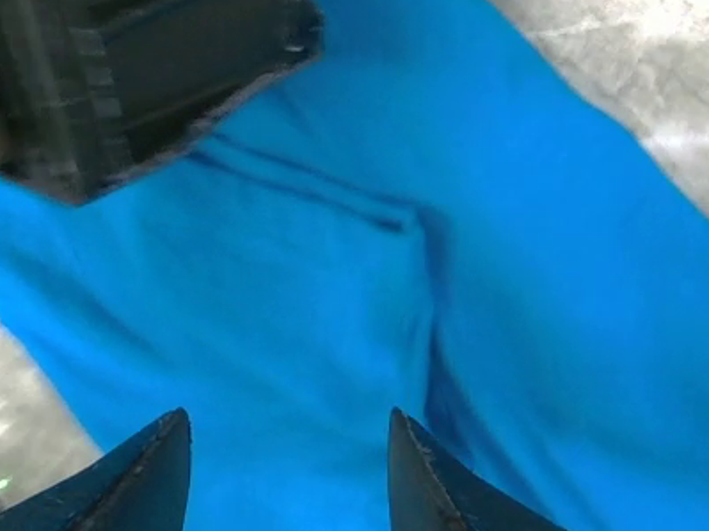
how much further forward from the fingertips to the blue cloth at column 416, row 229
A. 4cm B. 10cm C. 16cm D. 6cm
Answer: D
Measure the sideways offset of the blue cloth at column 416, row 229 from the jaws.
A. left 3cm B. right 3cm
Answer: B
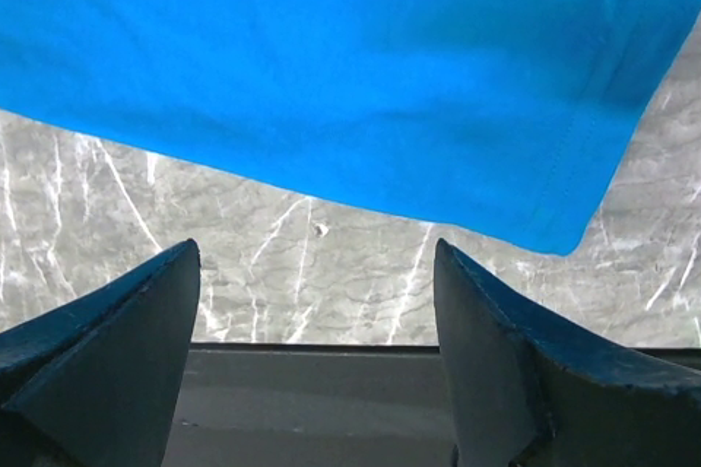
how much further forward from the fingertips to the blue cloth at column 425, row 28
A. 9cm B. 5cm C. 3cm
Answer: A
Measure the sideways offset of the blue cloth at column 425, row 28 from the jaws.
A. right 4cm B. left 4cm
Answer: A
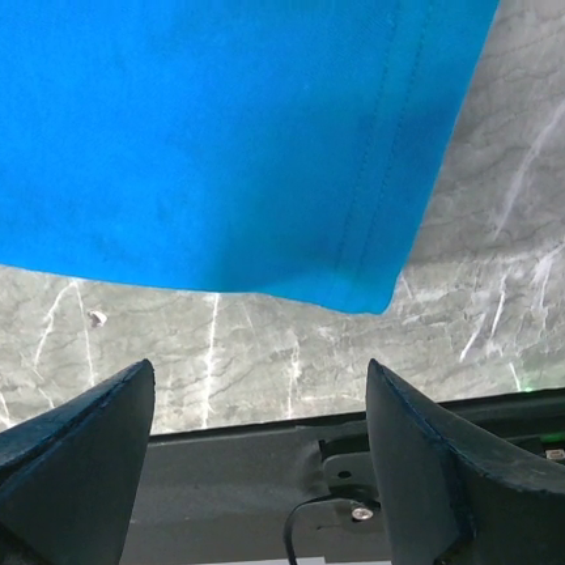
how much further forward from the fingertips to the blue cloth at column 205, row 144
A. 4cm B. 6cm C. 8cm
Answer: B
